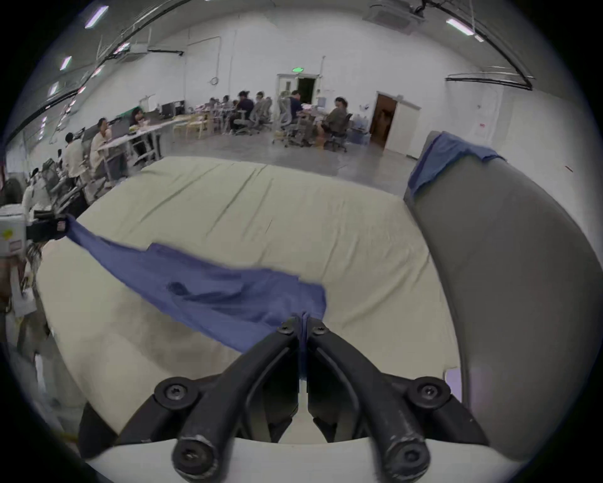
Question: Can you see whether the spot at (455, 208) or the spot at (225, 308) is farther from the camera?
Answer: the spot at (455, 208)

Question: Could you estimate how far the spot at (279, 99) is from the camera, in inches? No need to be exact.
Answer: 110 inches

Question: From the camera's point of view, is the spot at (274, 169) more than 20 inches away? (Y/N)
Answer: Y

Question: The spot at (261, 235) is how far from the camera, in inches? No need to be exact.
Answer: 24 inches

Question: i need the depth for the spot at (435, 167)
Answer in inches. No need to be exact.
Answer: 25 inches

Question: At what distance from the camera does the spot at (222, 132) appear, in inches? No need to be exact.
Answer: 162 inches

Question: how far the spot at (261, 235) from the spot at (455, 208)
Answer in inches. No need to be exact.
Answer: 30 inches

